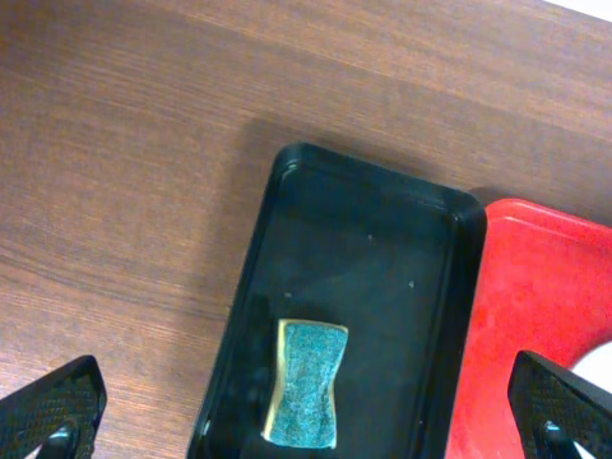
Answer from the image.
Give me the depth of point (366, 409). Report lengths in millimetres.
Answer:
343 millimetres
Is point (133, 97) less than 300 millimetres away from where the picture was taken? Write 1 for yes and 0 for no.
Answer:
0
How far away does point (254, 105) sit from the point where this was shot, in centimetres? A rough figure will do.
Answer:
38 centimetres
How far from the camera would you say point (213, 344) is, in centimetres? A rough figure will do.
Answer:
34 centimetres
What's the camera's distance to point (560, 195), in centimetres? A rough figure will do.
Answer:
41 centimetres
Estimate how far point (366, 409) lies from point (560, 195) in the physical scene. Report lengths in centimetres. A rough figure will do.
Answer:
28 centimetres
